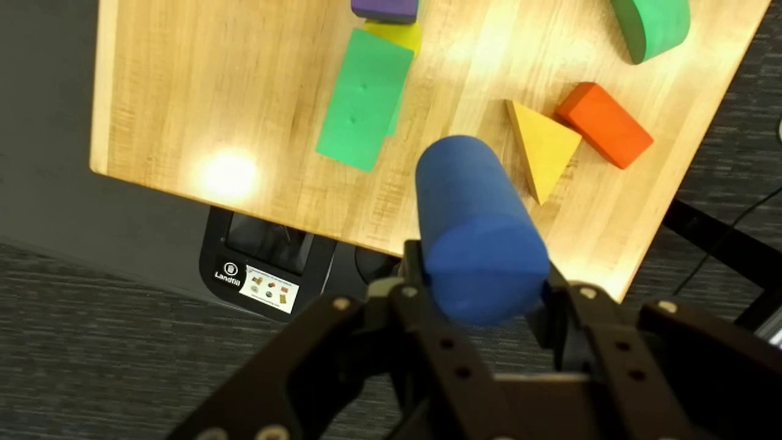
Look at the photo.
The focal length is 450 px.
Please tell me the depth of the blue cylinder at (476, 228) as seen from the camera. Estimated at 14 centimeters.
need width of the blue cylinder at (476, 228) Maybe 4 centimeters.
